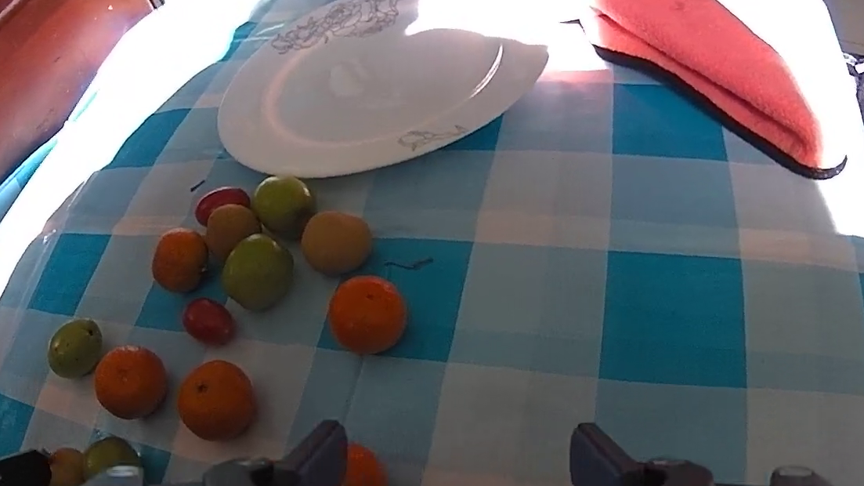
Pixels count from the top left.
The orange at 366,309 is approximately 3.1 centimeters in width.
The red-orange cloth at 648,15 is at a depth of 26.8 centimeters.
The real-world distance between the orange at 366,309 and the red tomato at 204,319 is approximately 8.2 centimeters.
